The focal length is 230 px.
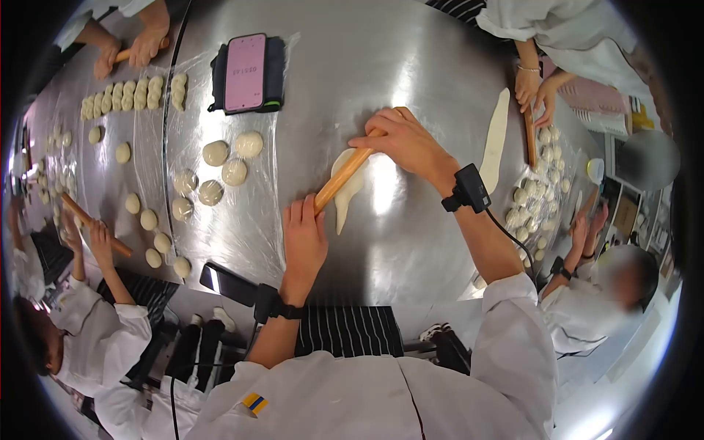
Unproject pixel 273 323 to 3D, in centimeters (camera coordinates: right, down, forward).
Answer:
(-13.3, 18.5, 36.7)

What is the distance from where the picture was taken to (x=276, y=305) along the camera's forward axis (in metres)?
0.36

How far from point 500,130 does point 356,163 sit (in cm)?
40.3

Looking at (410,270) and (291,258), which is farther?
(410,270)

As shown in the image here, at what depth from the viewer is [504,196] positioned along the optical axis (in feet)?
1.79

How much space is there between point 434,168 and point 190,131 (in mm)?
490

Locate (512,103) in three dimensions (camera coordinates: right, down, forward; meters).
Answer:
(0.457, -0.324, 0.422)

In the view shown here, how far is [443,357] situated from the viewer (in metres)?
1.65

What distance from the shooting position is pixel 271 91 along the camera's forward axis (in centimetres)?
33.3

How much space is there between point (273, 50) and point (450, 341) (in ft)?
7.67

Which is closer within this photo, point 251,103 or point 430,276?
point 251,103

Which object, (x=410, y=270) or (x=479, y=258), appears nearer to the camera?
(x=479, y=258)

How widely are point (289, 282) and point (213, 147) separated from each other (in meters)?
0.30

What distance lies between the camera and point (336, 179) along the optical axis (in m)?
0.41

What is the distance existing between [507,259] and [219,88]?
58.9 cm

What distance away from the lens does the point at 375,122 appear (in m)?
0.36

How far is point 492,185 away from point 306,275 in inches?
20.02

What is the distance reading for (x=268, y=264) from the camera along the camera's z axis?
0.51 meters

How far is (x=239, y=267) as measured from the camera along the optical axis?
49.6 cm

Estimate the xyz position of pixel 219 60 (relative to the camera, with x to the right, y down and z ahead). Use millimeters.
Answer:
(-234, -300, 285)

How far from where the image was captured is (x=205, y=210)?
418 millimetres
